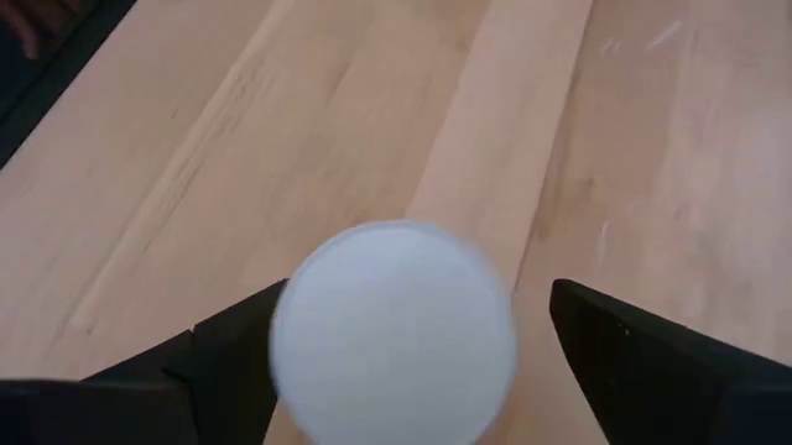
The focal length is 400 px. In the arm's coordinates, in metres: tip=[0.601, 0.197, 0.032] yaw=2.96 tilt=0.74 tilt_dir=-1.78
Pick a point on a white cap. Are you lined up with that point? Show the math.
White cap: pixel (394, 333)
Where the gripper would land if lowered straight down: (431, 292)
Offset right in the image: about -0.012 m
Offset up in the image: about -0.014 m
Image right, in the arm's axes = (cos(yaw), sin(yaw)) = (cos(2.96), sin(2.96)) = (-0.984, 0.181)
Image up, in the arm's axes = (-sin(yaw), cos(yaw)) = (-0.181, -0.984)
Move = offset right * image right + offset up * image up = -0.012 * (-0.984, 0.181) + (-0.014) * (-0.181, -0.984) = (0.014, 0.012) m
New position = tip + move = (0.601, 0.197) + (0.014, 0.012) = (0.615, 0.209) m
Distance to move = sqrt(0.014^2 + 0.012^2) = 0.018 m
Lined up (within 0.02 m)? 0.018 < 0.02, so yes
